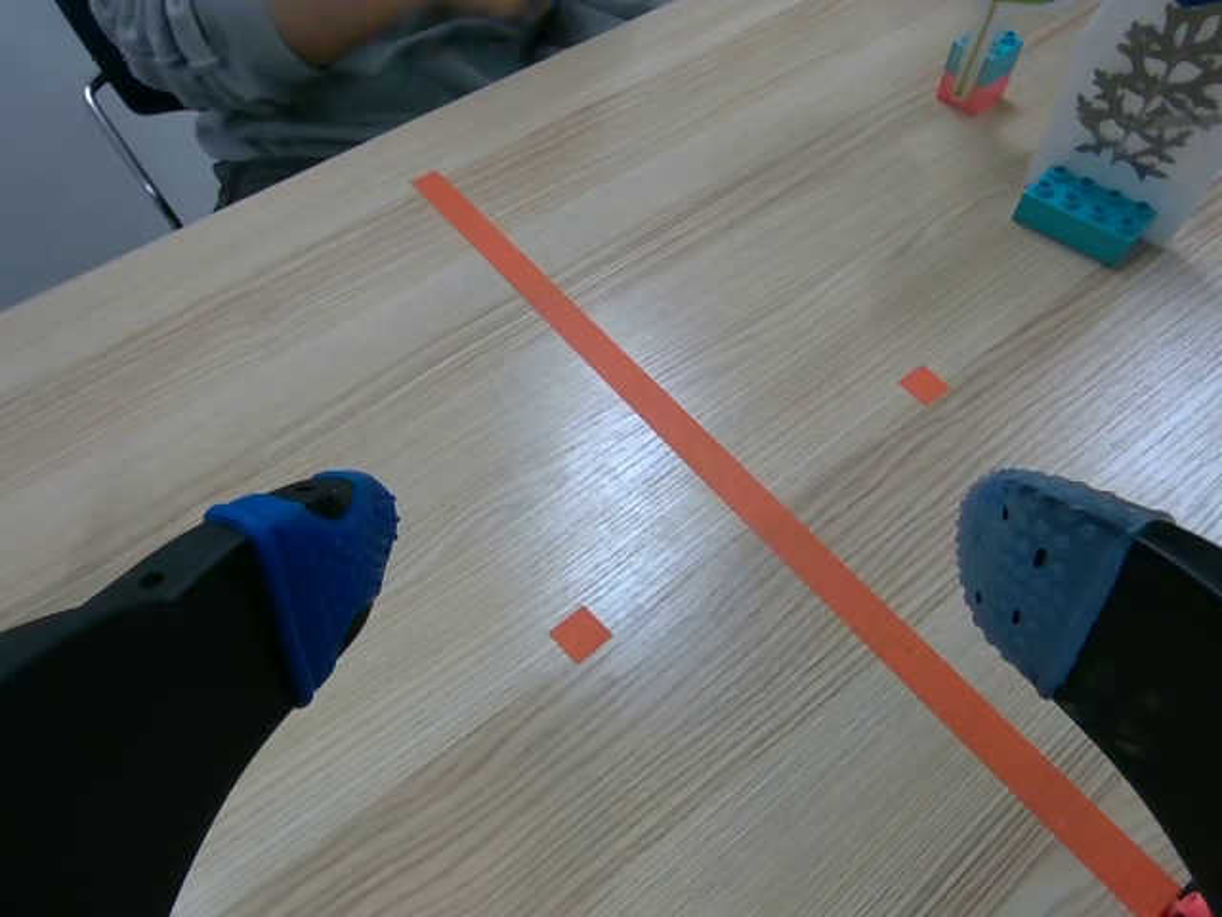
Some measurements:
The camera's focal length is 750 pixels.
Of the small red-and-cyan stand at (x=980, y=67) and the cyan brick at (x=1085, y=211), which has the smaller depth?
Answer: the cyan brick
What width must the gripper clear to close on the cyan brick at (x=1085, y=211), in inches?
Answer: 1.6 inches
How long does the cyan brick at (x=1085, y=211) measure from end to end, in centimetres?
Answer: 6.7 centimetres
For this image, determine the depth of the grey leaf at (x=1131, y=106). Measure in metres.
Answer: 0.387 metres
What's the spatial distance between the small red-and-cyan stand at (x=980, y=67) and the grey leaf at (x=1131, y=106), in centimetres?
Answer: 12.7 centimetres
